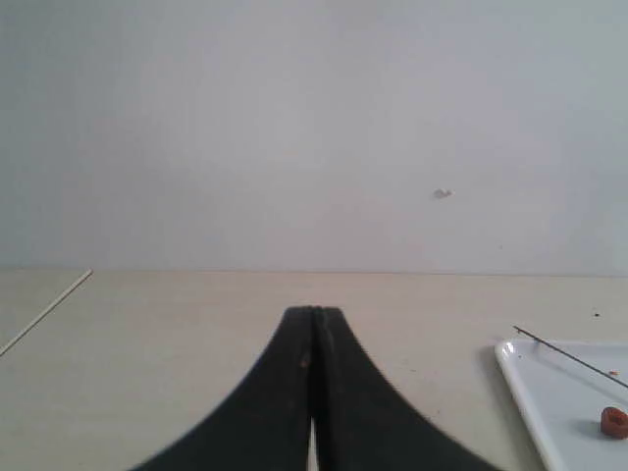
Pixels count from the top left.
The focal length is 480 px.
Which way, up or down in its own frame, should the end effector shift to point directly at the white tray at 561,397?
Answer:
Down
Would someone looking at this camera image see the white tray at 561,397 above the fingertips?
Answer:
No
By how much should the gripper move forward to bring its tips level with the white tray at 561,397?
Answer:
Around 0.264 meters
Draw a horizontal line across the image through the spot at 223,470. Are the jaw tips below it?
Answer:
No
